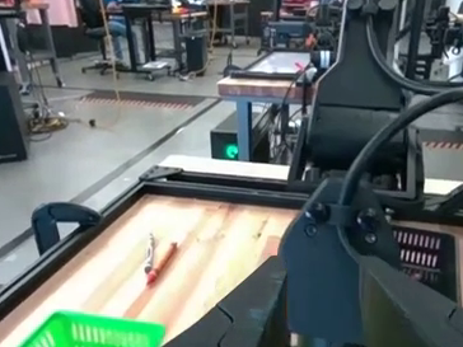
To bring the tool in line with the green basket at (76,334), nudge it left.
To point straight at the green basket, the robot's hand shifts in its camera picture down.
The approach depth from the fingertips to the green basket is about 8 in.
